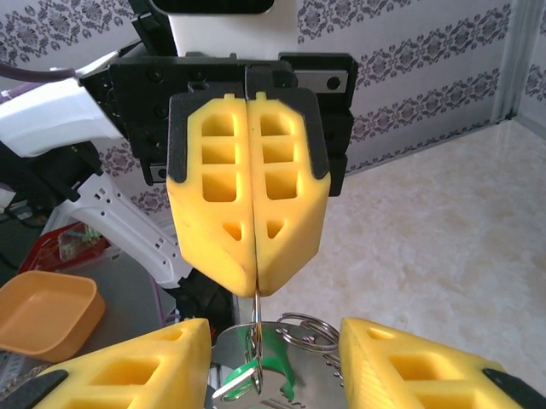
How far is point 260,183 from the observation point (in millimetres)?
102

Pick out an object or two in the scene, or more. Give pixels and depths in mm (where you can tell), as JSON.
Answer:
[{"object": "orange bowl", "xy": [43, 311], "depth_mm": 736}, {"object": "fine metal strand", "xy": [256, 300]}, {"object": "key", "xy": [241, 381]}]

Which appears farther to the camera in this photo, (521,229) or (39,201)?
(521,229)

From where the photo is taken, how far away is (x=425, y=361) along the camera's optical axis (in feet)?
0.233

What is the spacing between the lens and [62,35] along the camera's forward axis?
57.4 cm

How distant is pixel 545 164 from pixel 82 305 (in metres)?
0.998

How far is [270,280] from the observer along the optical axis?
0.096 metres

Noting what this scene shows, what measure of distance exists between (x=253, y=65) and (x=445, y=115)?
83.2cm

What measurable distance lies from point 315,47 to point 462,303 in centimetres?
53.2

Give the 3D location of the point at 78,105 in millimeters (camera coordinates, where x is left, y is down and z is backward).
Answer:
(179, -95, -307)

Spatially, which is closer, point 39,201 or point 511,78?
point 39,201

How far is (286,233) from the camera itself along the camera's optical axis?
0.095m

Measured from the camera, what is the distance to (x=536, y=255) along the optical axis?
53.3cm

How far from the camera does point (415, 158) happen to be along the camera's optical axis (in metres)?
0.777

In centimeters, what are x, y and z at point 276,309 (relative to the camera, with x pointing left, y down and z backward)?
(-0.6, 18.2, -60.0)

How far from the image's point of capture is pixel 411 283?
0.562 metres

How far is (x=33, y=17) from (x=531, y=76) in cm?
98.8

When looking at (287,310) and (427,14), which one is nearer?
(287,310)
